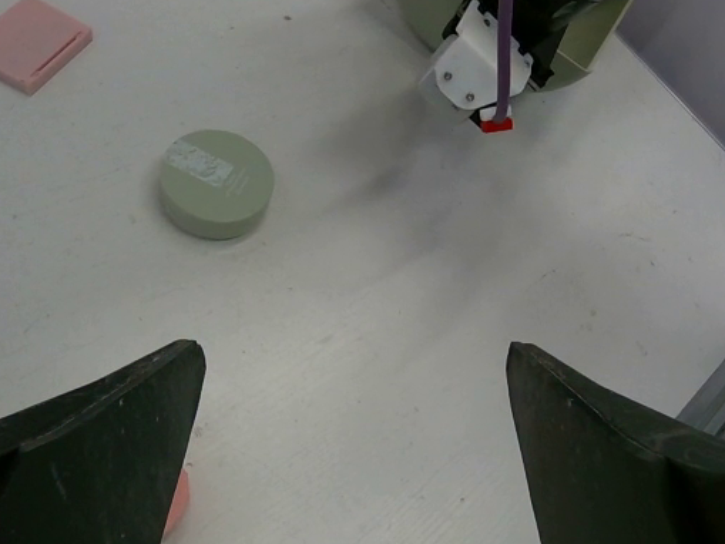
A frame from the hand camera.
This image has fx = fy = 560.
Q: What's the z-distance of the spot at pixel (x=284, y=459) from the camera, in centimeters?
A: Roughly 34.1 centimeters.
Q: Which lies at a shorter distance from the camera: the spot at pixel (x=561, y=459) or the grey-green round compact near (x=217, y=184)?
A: The spot at pixel (x=561, y=459).
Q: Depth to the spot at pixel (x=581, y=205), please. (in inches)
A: Roughly 20.7 inches.
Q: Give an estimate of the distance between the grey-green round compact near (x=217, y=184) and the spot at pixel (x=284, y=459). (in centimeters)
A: Roughly 18.6 centimeters.
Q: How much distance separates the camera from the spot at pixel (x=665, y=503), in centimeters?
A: Roughly 6.6 centimeters.
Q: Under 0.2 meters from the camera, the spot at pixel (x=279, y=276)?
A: No.
